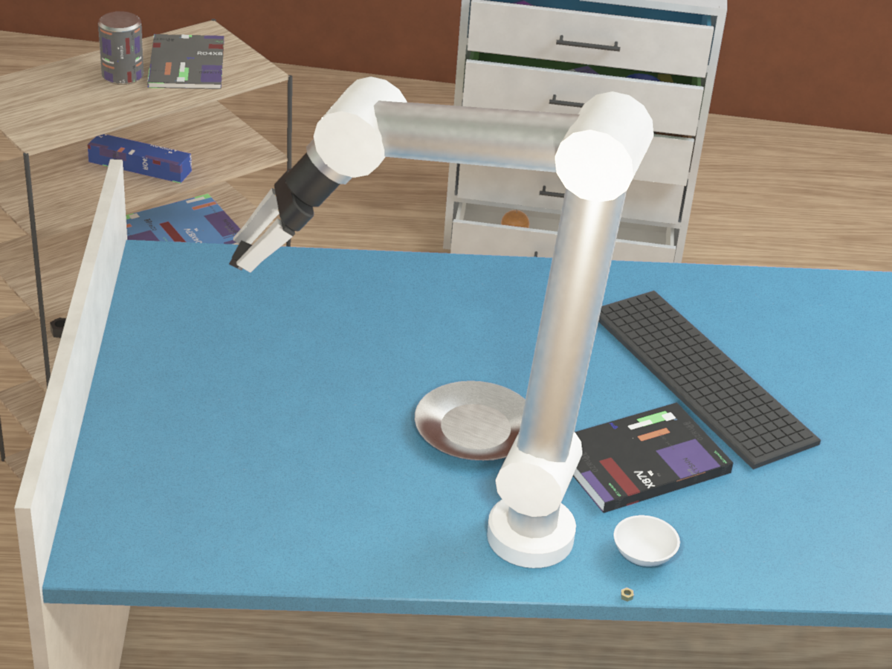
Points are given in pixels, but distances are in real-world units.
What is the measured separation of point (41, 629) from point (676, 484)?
916 mm

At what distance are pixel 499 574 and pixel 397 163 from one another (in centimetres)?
233.3

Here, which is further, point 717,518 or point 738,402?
point 738,402

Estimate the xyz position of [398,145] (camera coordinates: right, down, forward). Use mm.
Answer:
(-58, -234, 2051)

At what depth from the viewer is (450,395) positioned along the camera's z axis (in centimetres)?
254.8

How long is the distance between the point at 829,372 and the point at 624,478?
0.476 meters

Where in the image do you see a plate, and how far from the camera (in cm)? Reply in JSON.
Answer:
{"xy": [470, 419], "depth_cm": 251.7}

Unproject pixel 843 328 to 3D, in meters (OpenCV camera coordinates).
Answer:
(0.667, -0.009, 2.778)

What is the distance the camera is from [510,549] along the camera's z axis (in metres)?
2.263

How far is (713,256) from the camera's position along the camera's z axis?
4187 mm

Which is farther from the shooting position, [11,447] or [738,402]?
[11,447]

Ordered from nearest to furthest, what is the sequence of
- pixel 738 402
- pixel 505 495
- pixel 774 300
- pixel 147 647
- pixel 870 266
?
pixel 505 495 < pixel 738 402 < pixel 774 300 < pixel 147 647 < pixel 870 266

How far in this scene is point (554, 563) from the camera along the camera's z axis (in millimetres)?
2278

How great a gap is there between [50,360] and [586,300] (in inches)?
56.23

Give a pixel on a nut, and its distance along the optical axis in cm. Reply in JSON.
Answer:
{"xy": [628, 592], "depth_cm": 224.5}

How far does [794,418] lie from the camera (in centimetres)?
255.5

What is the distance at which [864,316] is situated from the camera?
9.225ft

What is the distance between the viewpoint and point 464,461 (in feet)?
8.024

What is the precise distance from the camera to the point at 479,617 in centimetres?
313.6
